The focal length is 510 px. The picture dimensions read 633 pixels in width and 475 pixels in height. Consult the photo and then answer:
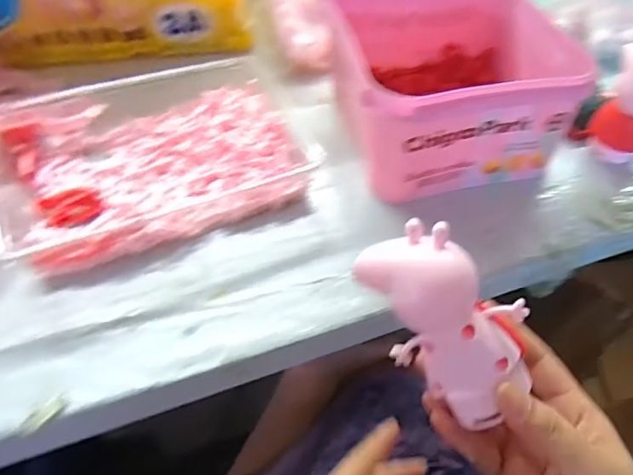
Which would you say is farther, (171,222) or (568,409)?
(171,222)

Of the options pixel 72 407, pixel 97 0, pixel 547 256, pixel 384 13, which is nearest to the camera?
pixel 72 407

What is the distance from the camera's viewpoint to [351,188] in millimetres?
442

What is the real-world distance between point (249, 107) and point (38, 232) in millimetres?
191

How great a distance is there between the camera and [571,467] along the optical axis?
227mm

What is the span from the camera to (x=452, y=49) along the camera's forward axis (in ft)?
1.725

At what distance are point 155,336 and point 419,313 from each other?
18.9cm

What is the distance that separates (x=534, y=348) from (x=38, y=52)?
563 millimetres

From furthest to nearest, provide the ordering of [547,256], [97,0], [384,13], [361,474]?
[97,0] > [384,13] > [547,256] > [361,474]

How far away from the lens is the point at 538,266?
0.390 meters

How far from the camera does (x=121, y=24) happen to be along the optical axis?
564 mm

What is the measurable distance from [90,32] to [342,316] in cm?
42.0

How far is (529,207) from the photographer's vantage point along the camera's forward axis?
422 mm

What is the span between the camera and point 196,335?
14.06 inches

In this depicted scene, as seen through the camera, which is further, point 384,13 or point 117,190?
point 384,13

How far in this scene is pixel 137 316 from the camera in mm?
371

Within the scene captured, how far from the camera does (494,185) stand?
437mm

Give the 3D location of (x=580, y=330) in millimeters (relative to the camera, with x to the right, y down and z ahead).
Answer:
(384, 136, 698)

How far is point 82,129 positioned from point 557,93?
0.411 meters

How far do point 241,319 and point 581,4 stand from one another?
0.533 meters

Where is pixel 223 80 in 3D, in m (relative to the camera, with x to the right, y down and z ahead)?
(-0.084, -0.148, 0.493)

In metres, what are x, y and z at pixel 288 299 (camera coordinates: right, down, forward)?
(-0.017, 0.043, 0.370)

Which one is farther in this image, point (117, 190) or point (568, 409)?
point (117, 190)
